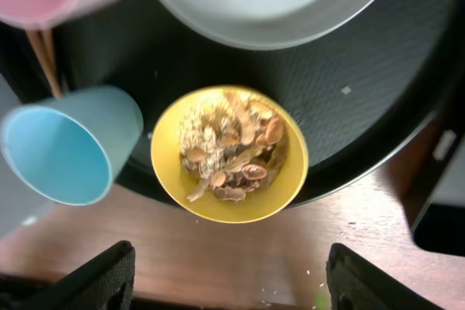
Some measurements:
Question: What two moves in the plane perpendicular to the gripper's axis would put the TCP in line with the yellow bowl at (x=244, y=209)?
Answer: 1.3 cm to the right; 7.5 cm down

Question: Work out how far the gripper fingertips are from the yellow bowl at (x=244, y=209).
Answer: 15.2 cm

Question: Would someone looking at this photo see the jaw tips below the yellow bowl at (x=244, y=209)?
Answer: yes

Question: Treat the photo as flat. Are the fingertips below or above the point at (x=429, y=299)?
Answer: above

